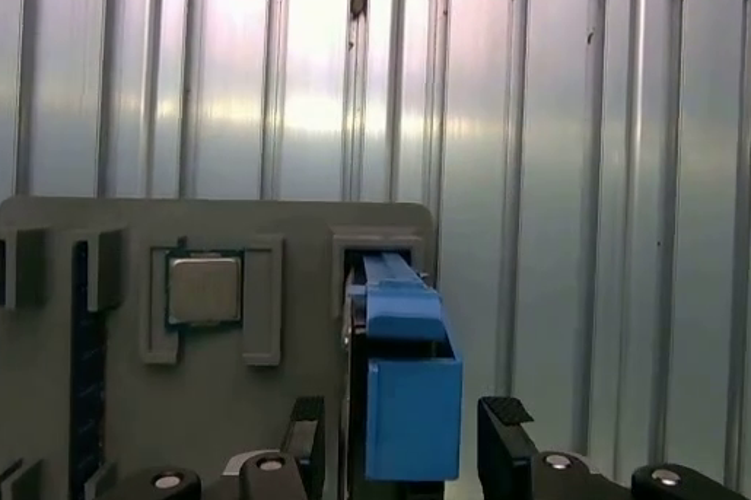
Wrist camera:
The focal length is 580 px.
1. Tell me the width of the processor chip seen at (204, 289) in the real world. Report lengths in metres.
0.033 metres.
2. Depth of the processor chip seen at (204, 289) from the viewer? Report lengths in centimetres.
26.6 centimetres.
